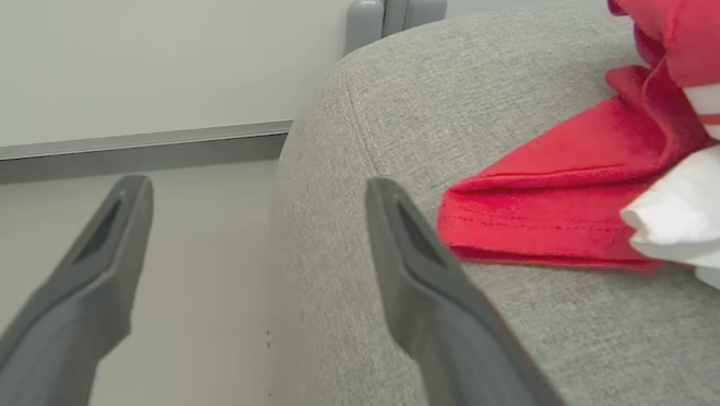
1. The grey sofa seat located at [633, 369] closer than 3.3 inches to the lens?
No
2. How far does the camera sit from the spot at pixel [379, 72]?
The camera sees the spot at pixel [379, 72] at a depth of 11.5 inches.
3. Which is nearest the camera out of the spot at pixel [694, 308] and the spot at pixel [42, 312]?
Checking the spot at pixel [694, 308] against the spot at pixel [42, 312], the one with less depth is the spot at pixel [42, 312].
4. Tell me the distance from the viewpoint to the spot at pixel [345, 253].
The range from the camera to the spot at pixel [345, 253] is 9.6 inches.
